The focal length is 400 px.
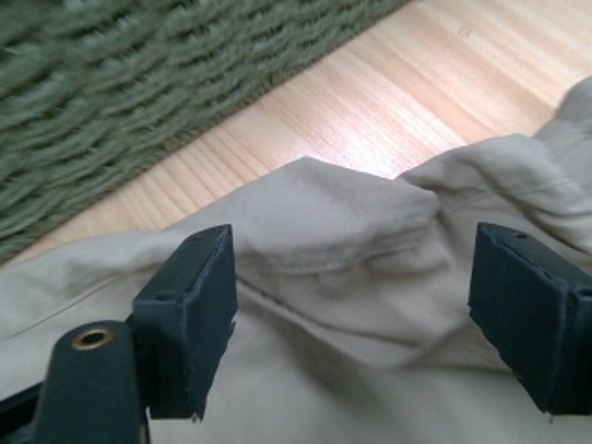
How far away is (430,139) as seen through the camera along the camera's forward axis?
0.566 feet

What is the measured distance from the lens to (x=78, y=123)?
0.132 metres

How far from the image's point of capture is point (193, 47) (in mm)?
141

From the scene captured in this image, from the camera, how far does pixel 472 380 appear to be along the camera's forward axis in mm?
117

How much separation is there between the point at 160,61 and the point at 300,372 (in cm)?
11.0

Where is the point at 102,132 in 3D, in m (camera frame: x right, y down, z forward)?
(-0.066, -0.031, 0.141)

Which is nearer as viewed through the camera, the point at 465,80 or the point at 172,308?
the point at 172,308

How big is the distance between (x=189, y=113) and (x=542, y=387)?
146 mm

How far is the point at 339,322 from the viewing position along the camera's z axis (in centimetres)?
12.7

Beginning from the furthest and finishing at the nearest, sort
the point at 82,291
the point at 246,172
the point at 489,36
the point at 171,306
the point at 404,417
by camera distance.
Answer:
1. the point at 489,36
2. the point at 246,172
3. the point at 82,291
4. the point at 404,417
5. the point at 171,306

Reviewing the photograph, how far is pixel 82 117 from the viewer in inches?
5.19

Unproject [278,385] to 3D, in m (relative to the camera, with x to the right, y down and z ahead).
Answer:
(-0.006, 0.053, 0.131)

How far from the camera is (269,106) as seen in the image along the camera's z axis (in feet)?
0.594

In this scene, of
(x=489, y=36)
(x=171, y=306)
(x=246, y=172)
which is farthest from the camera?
(x=489, y=36)

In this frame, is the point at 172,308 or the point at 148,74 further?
the point at 148,74

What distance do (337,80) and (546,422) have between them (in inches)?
6.08

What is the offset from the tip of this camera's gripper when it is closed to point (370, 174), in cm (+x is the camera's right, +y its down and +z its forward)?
(1.4, -2.5, 4.4)

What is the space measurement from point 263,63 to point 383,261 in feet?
0.317

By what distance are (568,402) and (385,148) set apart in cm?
12.1

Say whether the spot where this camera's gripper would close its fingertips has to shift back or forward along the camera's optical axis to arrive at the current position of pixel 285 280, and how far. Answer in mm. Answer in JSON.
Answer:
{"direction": "forward", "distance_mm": 23}

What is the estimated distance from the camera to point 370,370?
0.390 ft

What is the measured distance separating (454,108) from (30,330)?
0.604 ft

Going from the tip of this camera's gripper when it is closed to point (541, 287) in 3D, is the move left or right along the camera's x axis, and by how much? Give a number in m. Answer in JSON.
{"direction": "right", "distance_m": 0.029}

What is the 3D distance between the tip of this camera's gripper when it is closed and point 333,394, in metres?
0.045

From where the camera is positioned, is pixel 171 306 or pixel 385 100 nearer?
pixel 171 306

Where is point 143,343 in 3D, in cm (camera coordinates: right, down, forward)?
(-2.5, 2.0, 6.6)

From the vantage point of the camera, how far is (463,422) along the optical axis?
11.0cm
